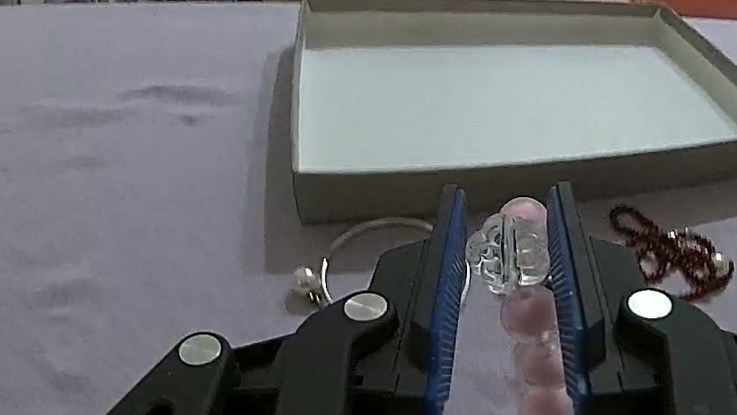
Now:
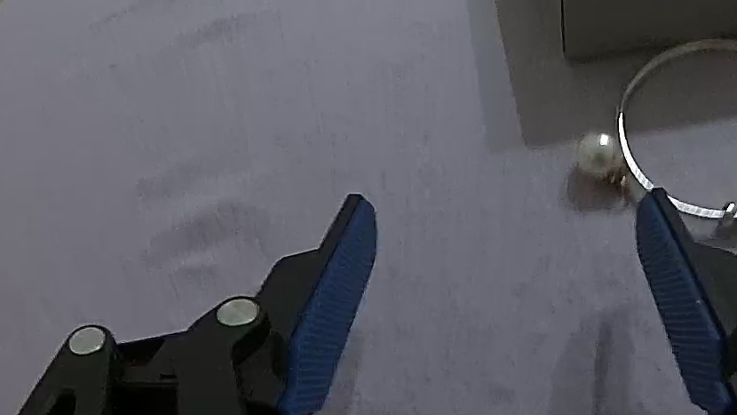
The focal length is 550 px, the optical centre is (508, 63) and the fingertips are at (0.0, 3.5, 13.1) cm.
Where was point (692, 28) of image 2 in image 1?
[392, 208]
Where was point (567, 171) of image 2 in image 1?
[287, 289]
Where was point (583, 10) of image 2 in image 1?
[309, 191]
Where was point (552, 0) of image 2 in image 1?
[290, 182]
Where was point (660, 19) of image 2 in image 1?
[368, 200]
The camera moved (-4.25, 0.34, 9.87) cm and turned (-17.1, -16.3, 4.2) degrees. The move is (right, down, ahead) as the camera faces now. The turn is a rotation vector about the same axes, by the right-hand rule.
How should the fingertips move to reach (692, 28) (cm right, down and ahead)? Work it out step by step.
Match in image 1: (392, 208)
Lens distortion: too large to triangulate
Depth: about 17.6 cm
Right of the camera: about 6.1 cm
Down from the camera: about -1.2 cm
Offset = (right, down, depth) - fingertips = (6.1, -1.2, 17.6) - (0.0, 3.5, 13.1) = (6.1, -4.7, 4.5) cm
Between the fingers? no
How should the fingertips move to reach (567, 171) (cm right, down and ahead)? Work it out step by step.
Match in image 1: (287, 289)
Lens distortion: too large to triangulate
Depth: about 15.4 cm
Right of the camera = (x - centre x) * depth / focal length = (567 - 508) * 15.4 / 550 = 1.7 cm
Down from the camera = (y - centre y) * depth / focal length = (171 - 63) * 15.4 / 550 = 3.0 cm
Offset = (right, down, depth) - fingertips = (1.7, 3.0, 15.4) - (0.0, 3.5, 13.1) = (1.7, -0.5, 2.3) cm
Between the fingers? no
